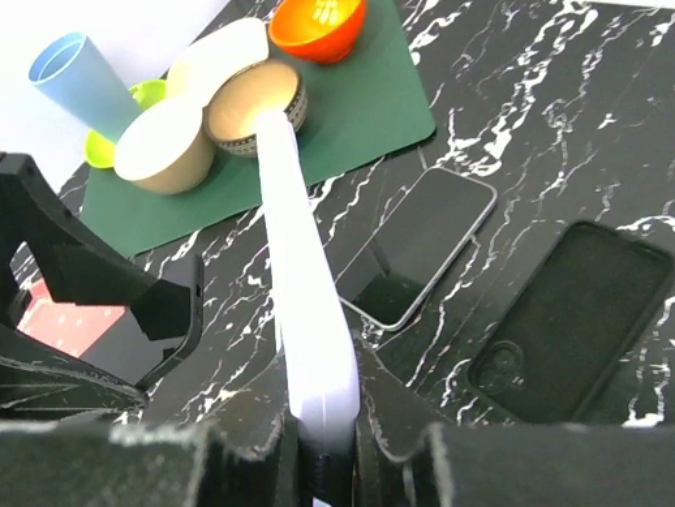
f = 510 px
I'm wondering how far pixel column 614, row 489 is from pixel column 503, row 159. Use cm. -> 43.4 centimetres
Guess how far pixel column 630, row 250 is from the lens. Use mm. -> 350 millimetres
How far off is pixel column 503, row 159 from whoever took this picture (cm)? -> 43.7 centimetres
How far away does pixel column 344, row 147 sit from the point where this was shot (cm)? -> 51.6 centimetres
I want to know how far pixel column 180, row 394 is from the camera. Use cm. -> 44.4 centimetres
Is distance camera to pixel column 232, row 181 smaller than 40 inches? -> Yes
